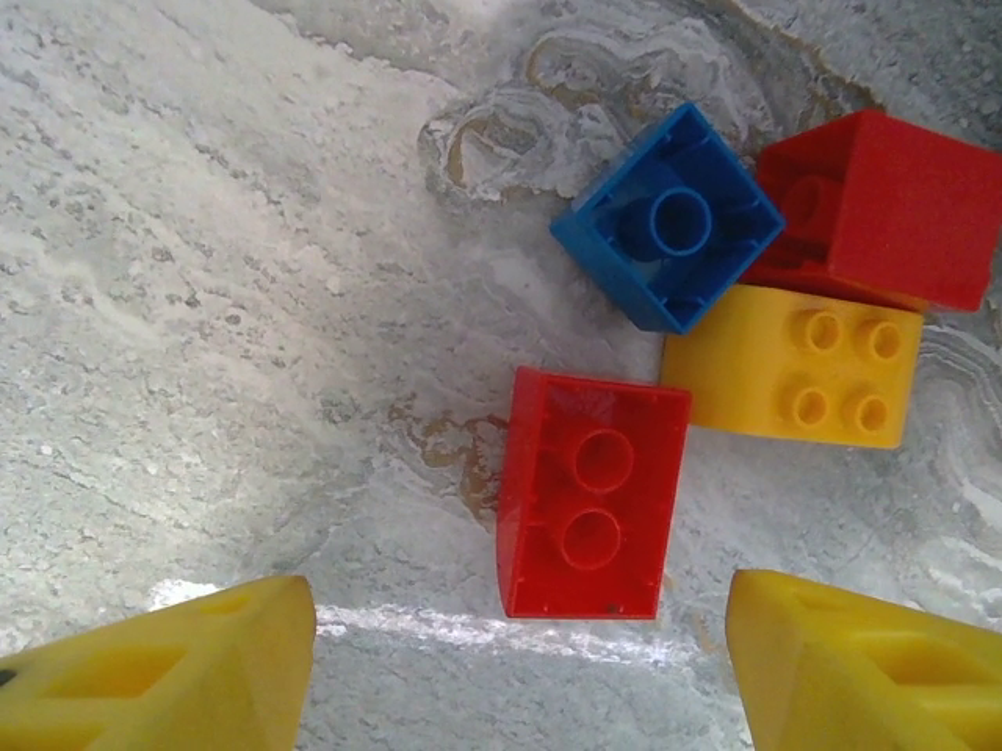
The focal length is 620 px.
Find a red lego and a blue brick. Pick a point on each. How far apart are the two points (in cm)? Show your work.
Red lego: at (592, 460), depth ≈ 12.6 cm
Blue brick: at (674, 222), depth ≈ 12.4 cm
Difference in the image plane ≈ 5.1 cm
Depth difference = 12.6 - 12.4 = 0.2 cm
Straight-line distance = sqrt(difference in the image plane^2 + depth difference^2) = sqrt(5.1^2 + 0.2^2) = 5.1 cm
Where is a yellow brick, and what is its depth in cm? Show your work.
Position in the image: (777, 363)
Edges: (666, 347), (911, 384)
Size in the image = sqrt((911 - 666)^2 + (384 - 347)^2) = 248 px
Real size ≈ 5.6 cm
Depth = focal length * real size / size in the image = 620 * 5.6 / 248 = 14.0 cm
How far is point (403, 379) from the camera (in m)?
0.132
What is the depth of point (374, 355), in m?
0.130
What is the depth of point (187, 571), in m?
0.126
